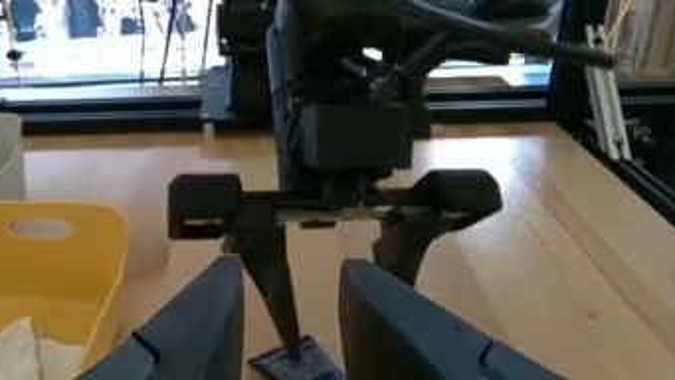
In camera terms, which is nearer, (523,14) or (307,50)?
(307,50)

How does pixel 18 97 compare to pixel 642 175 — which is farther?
pixel 18 97

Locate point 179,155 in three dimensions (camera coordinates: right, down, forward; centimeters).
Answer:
(-17.5, -3.8, 68.4)

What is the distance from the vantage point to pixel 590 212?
61.0 centimetres

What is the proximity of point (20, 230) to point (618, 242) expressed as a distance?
1.545 feet

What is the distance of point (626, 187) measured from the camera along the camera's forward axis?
0.66m

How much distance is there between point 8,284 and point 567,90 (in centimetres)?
63.7

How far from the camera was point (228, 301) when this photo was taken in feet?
0.28

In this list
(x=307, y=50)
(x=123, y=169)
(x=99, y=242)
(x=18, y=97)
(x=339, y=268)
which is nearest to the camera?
(x=307, y=50)

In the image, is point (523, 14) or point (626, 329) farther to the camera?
point (523, 14)

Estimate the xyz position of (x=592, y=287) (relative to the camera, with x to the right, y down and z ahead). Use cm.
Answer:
(18.3, 7.1, 50.8)

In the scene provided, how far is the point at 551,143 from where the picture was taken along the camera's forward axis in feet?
2.44

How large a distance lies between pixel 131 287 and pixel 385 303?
0.42 metres

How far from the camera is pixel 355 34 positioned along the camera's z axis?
33.0 cm

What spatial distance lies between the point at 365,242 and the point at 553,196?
0.20 m

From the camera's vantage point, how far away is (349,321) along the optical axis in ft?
0.32

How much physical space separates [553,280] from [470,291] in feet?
0.22

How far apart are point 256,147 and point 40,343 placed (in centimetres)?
36.4

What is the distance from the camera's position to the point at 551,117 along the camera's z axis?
2.641 ft

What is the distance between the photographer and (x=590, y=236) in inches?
22.49

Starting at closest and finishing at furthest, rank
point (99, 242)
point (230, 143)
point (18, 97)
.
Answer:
point (99, 242) < point (230, 143) < point (18, 97)

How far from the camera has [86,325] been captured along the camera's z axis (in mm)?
421

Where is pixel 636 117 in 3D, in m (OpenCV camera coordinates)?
(0.338, -0.084, 0.801)
